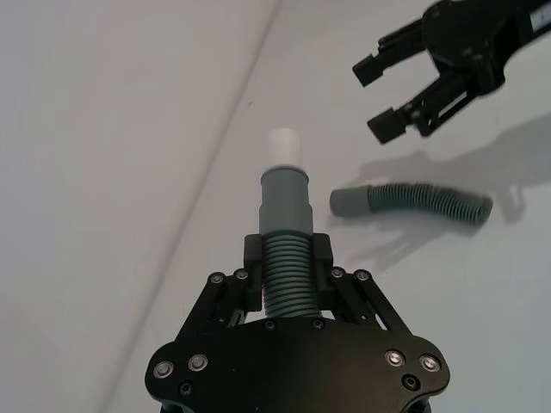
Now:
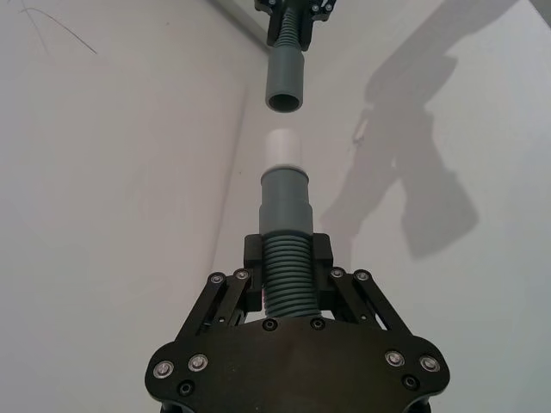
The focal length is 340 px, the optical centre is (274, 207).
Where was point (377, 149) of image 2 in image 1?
hidden
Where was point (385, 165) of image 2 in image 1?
[431, 154]
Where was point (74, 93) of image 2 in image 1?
out of view
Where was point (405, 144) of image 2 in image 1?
[463, 136]
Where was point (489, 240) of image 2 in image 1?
[534, 287]
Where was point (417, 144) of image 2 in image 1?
[477, 142]
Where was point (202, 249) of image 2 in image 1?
[197, 179]
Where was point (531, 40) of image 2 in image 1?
out of view
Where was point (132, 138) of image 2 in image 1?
[141, 31]
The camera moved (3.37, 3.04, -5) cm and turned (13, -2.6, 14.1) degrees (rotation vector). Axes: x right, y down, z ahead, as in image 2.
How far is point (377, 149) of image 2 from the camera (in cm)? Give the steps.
Same point in image 1: hidden, so can't triangulate
Estimated depth ≈ 39.1 cm
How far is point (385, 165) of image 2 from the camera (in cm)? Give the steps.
Same point in image 1: (431, 154)
Lens distortion: small
Corrected for the turn = (431, 154) rotated by (-13, 2.6, -14.1) degrees = (438, 192)
Disparity in x = 438 - 385 = 53 px
Pixels from centre = 438 - 274 = 164 px
Depth = (focal length × move right - pixels from centre × move ahead) / disparity = (340 × 3.37 - 164 × (-5)) / 53 = (1145.8 - (-820)) / 53 = 1965.8 / 53 = 37.1 cm
